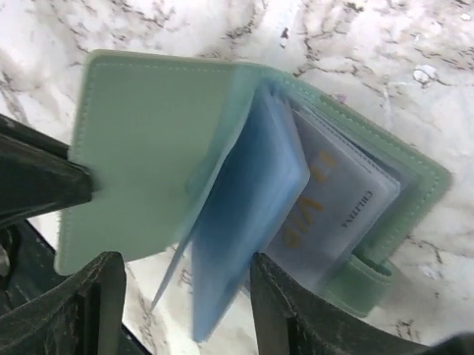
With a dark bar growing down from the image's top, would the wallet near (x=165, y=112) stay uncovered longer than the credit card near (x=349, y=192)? No.
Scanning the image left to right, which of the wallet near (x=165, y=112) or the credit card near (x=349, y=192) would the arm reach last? The credit card.
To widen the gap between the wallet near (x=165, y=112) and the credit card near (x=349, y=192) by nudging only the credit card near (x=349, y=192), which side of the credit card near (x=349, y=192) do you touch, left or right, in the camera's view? Left.
